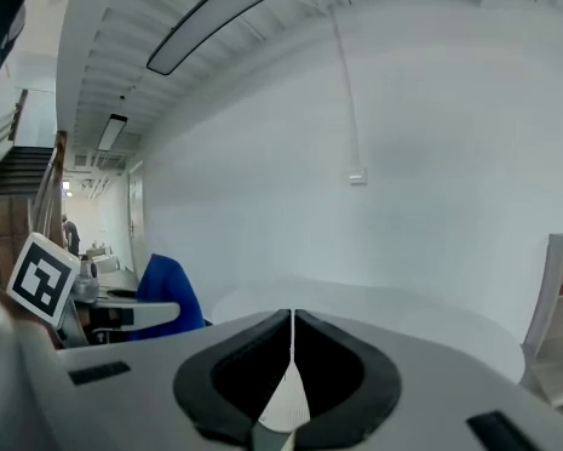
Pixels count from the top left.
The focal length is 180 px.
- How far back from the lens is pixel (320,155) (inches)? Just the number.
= 37.6
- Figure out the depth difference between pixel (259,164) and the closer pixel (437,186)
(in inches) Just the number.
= 20.9
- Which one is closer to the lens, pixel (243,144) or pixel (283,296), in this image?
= pixel (283,296)
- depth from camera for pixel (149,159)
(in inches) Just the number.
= 91.5
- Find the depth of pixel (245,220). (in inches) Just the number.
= 51.0
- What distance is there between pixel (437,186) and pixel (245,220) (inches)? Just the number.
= 45.9
